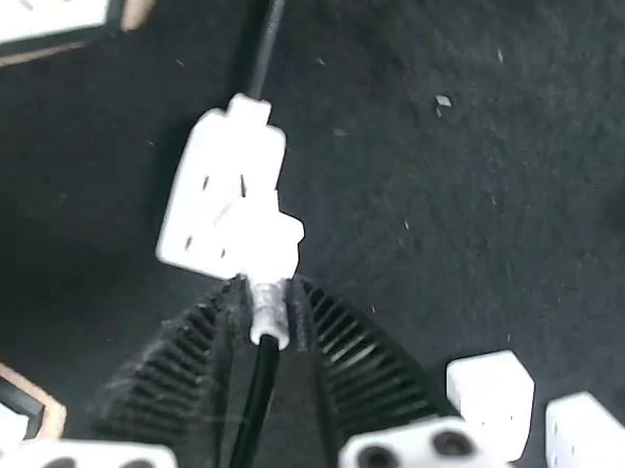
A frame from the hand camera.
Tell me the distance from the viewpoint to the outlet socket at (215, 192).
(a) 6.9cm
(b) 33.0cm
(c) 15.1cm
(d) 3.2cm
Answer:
c
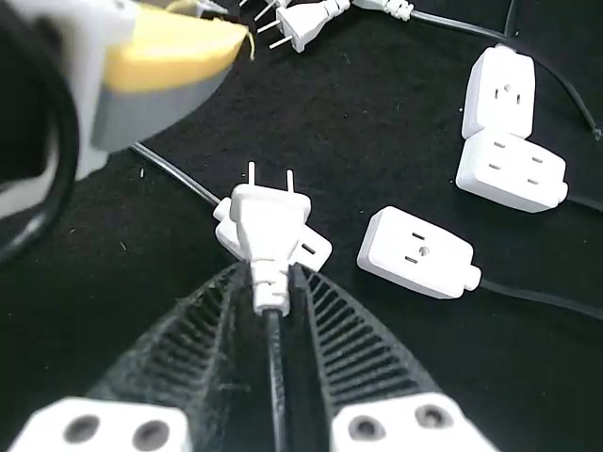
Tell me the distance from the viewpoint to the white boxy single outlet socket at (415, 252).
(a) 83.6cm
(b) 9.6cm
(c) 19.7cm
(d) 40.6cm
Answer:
c
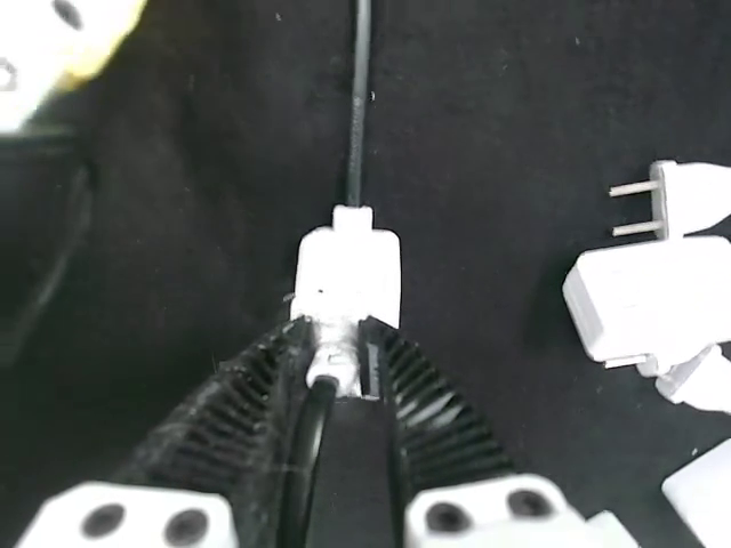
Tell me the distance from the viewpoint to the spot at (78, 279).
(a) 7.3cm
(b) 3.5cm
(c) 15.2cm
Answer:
c
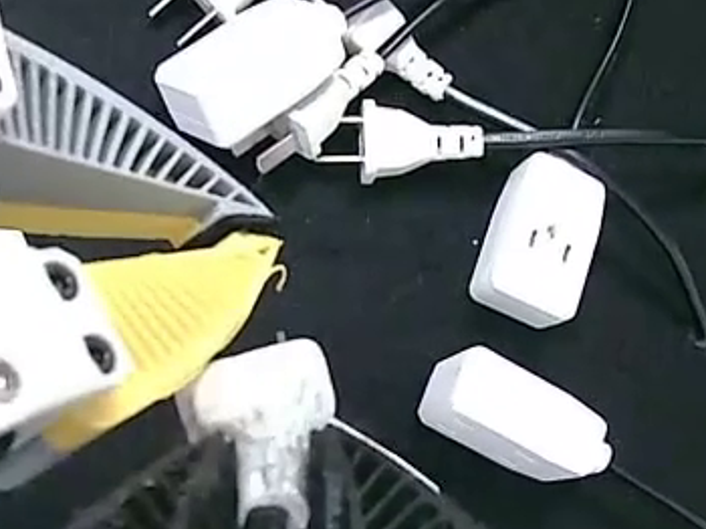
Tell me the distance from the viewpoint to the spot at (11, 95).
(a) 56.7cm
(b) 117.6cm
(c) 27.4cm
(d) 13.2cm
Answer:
d
